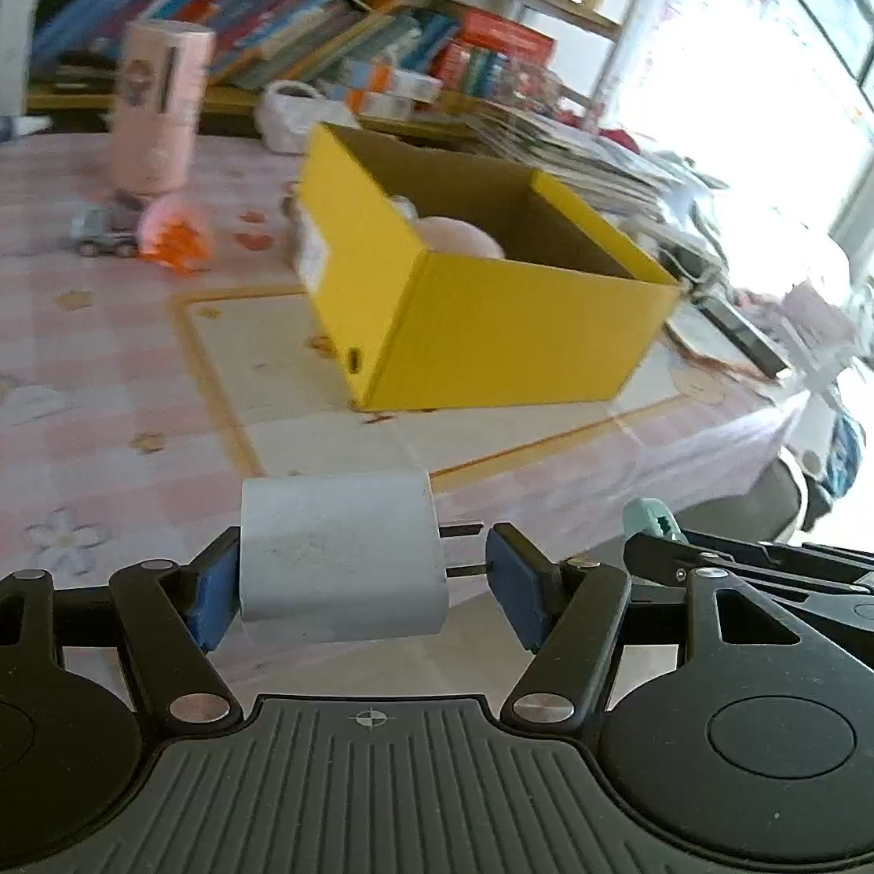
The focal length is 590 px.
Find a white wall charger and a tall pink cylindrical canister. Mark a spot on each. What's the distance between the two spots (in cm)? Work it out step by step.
White wall charger: at (341, 557), depth ≈ 12.3 cm
Tall pink cylindrical canister: at (160, 105), depth ≈ 45.1 cm
Gap across the image ≈ 34.5 cm
Depth gap = 45.1 - 12.3 = 32.8 cm
Total distance = √(gap across the image² + depth gap²) = √(34.5² + 32.8²) = 47.6 cm
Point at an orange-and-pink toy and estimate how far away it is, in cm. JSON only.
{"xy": [176, 235], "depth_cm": 39.4}
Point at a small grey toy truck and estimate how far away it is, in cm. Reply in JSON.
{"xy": [105, 232], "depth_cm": 40.5}
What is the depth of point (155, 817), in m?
0.04
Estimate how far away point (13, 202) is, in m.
0.44
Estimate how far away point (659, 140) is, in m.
1.51
